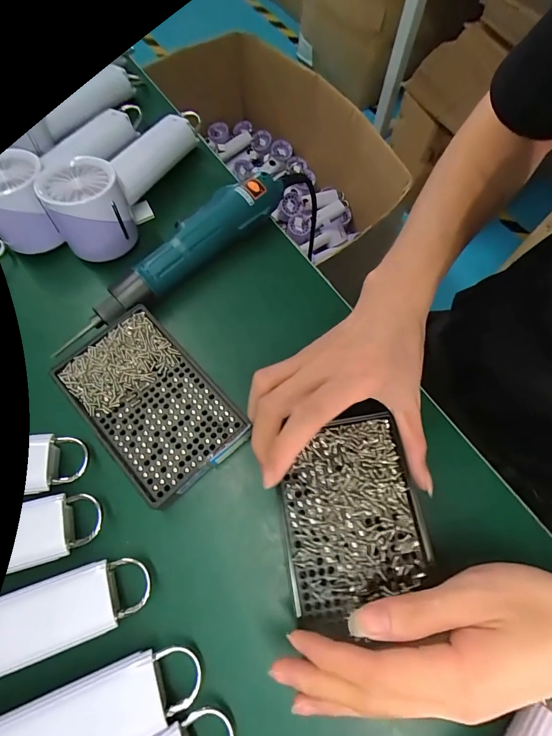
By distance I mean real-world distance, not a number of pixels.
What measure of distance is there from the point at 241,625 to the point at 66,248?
13.44 inches

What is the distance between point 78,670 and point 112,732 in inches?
1.55

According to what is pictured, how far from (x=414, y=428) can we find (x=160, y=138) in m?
0.341

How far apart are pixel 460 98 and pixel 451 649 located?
1.506 metres

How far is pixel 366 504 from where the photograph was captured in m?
0.239

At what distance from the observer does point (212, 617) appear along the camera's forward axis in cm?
25.0

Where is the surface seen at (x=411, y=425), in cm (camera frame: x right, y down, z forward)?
(9.0, 3.8, 24.1)

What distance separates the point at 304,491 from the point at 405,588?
8.3 cm

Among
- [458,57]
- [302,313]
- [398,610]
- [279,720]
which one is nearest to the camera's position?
[398,610]

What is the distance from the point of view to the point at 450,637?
0.182 meters

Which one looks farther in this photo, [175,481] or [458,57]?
[458,57]

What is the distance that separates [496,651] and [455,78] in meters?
1.450

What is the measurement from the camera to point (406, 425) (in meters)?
0.241

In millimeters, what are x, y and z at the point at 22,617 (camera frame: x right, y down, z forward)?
(-154, 151, 220)

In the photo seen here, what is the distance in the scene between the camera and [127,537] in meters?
0.260

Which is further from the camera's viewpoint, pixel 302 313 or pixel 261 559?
pixel 302 313

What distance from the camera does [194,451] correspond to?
268 mm

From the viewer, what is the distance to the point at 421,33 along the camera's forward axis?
130.5cm

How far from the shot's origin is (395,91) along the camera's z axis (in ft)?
4.653

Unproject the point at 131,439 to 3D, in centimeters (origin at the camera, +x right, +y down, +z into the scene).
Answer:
(-10.8, 5.4, 27.2)

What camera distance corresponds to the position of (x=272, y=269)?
34.6cm

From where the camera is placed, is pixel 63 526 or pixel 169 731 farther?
pixel 63 526

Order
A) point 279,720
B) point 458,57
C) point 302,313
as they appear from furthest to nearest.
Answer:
point 458,57 > point 302,313 > point 279,720
